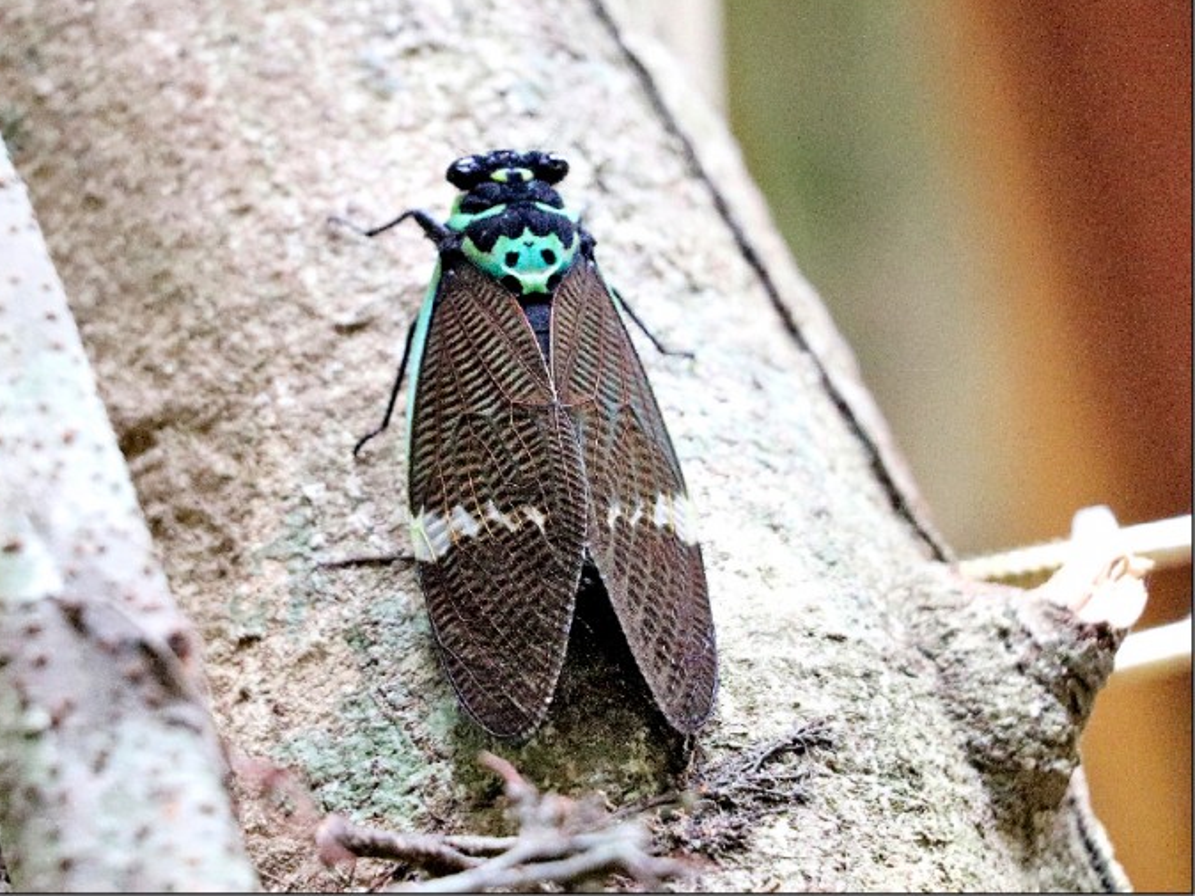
camera depth of the dry stick near x=520, y=856:
0.216 meters.
